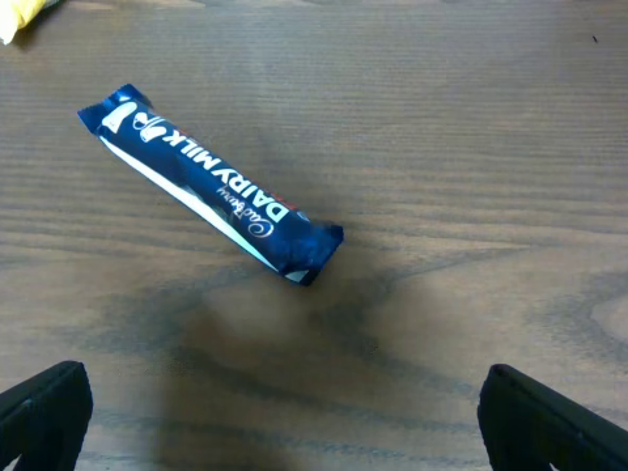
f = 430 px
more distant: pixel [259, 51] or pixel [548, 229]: Pixel [259, 51].
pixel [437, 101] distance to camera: 26 cm.
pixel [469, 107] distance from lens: 26 cm.
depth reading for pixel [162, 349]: 19 cm.
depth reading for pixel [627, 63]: 28 cm.
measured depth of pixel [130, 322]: 19 cm.
